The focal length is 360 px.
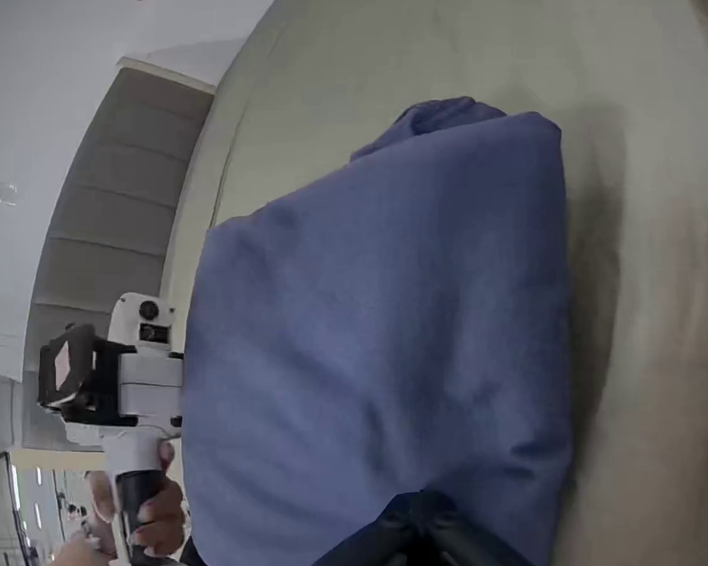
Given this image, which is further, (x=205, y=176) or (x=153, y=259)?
(x=153, y=259)

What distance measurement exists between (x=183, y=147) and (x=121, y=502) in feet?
3.473

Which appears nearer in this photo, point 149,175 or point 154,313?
point 154,313

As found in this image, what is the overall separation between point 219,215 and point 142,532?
1.124 feet

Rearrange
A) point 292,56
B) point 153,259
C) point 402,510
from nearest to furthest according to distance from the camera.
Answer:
point 402,510 → point 292,56 → point 153,259

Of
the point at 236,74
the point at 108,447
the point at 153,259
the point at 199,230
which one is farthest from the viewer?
the point at 153,259

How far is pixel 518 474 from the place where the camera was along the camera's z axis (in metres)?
0.090

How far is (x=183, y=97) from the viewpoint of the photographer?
104.1 centimetres

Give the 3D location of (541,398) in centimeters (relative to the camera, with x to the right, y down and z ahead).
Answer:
(5.7, 3.4, 9.3)

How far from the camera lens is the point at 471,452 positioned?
0.098 meters

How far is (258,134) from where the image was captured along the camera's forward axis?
0.365 metres

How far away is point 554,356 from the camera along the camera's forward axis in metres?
0.096

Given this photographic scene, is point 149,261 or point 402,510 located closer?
point 402,510

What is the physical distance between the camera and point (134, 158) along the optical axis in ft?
2.956

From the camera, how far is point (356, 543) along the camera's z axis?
2.61 inches

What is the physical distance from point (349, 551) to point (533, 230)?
0.106 meters

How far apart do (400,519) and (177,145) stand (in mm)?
1187

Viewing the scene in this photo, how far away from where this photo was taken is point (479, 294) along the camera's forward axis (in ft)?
0.348

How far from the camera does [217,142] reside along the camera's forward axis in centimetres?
59.3

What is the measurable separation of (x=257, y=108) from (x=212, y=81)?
0.977 metres

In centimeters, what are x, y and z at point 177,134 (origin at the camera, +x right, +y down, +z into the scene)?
(-56.0, -48.0, 100.2)

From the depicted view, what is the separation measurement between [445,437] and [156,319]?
0.226m

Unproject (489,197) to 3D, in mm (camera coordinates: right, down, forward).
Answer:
(43, -29, 109)
